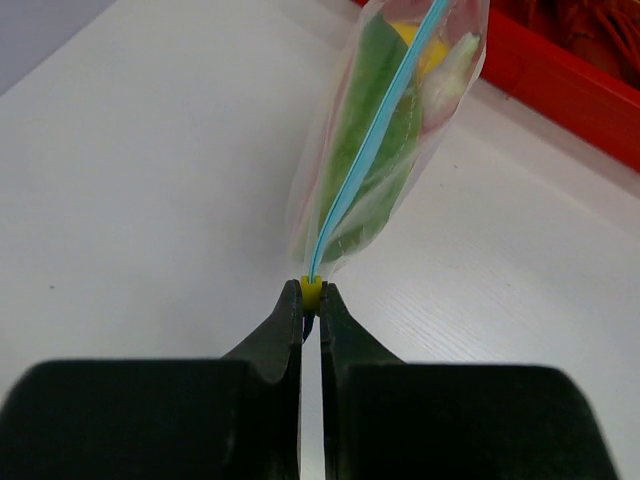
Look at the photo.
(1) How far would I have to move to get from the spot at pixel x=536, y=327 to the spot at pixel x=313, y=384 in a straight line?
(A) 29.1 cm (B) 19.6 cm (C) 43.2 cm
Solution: B
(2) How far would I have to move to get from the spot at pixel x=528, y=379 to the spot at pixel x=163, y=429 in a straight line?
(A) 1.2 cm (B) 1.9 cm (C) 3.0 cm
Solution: C
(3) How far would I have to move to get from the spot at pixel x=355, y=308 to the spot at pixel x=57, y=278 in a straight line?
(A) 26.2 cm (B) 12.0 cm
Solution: A
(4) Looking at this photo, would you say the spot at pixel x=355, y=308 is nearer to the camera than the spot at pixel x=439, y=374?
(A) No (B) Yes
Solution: A
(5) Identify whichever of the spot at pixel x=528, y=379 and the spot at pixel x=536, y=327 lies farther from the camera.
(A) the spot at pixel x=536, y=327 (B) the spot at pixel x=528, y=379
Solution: A
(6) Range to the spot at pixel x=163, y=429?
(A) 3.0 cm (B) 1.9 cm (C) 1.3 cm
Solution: A
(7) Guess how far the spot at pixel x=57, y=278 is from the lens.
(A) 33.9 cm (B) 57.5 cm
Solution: A
